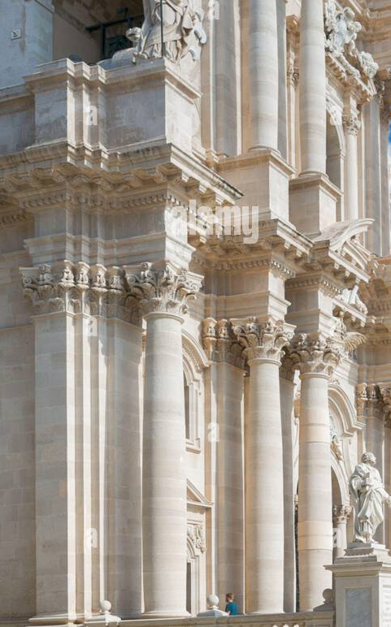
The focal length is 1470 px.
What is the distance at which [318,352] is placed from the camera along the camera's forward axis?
32.7 meters

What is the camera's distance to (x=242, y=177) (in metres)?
31.3

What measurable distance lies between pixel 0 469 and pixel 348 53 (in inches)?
669

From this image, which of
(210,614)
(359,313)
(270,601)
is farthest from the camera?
(359,313)

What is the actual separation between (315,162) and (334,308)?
11.2ft

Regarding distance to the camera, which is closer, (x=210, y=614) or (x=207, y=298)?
(x=210, y=614)

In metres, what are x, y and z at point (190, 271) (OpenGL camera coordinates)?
(-0.10, 0.85, -29.74)

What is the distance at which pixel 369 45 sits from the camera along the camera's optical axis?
41811 mm

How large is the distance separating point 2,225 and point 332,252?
296 inches

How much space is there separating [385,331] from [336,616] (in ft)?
52.7

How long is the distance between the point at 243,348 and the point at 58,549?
22.9 feet

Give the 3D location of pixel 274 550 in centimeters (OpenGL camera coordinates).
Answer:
(162, -486, -3032)

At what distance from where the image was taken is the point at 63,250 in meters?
27.4

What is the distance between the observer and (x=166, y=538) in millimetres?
26503

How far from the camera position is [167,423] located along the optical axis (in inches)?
1056

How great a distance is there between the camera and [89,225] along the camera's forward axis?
27705mm

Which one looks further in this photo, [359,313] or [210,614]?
[359,313]

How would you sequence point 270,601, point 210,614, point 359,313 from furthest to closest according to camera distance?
point 359,313 → point 270,601 → point 210,614

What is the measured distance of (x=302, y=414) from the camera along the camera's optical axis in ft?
107

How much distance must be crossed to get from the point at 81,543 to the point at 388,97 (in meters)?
20.3

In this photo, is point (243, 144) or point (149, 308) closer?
point (149, 308)

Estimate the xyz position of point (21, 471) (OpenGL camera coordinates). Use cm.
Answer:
(-331, -301, -2813)

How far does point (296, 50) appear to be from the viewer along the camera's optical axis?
3700cm
